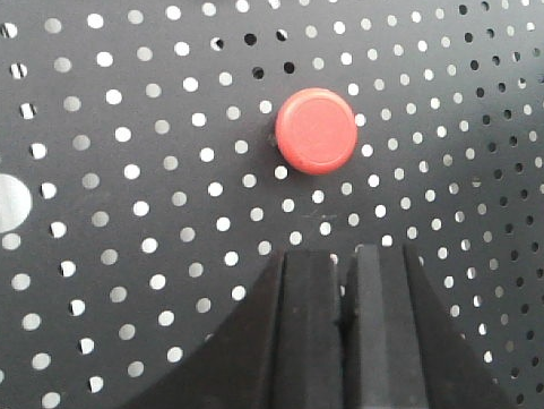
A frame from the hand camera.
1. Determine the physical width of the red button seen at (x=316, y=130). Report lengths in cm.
3.7cm.
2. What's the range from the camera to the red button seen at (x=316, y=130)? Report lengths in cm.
24.8cm.
